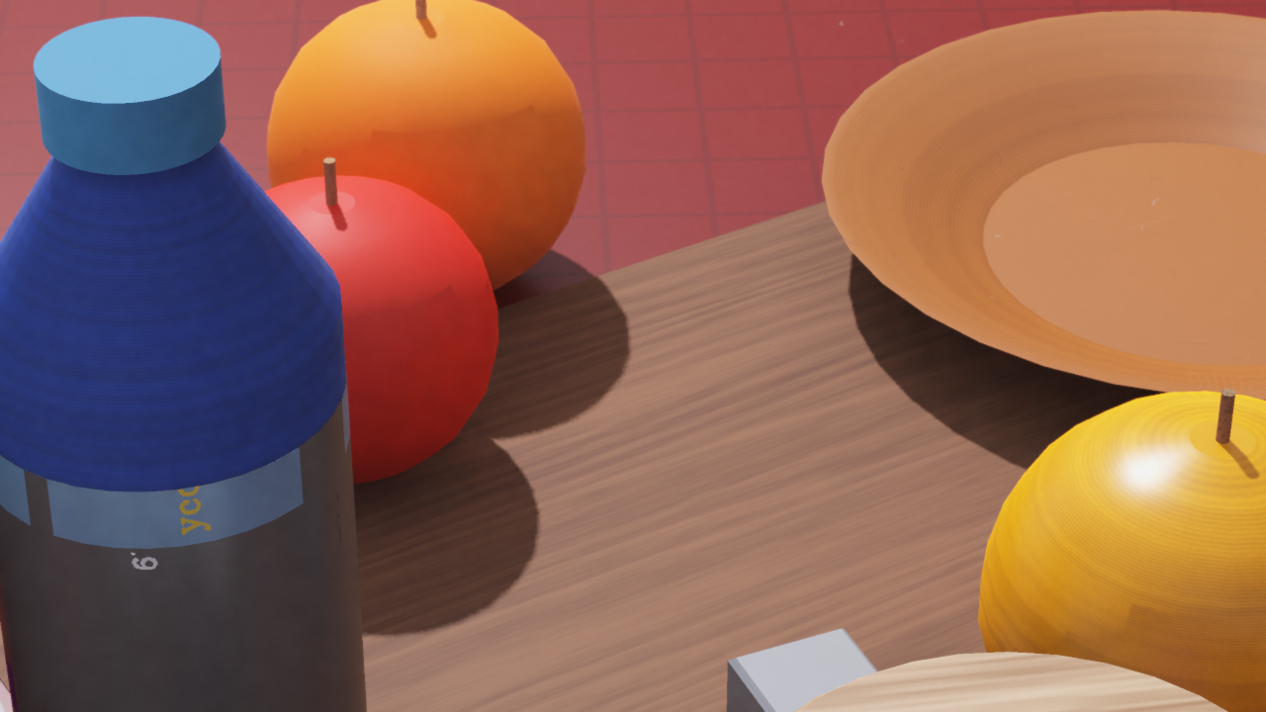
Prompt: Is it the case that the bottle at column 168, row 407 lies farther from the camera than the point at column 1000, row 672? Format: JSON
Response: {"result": true}

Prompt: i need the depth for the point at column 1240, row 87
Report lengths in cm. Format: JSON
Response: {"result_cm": 80.1}

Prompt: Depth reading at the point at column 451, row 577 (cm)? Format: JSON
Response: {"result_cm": 64.8}

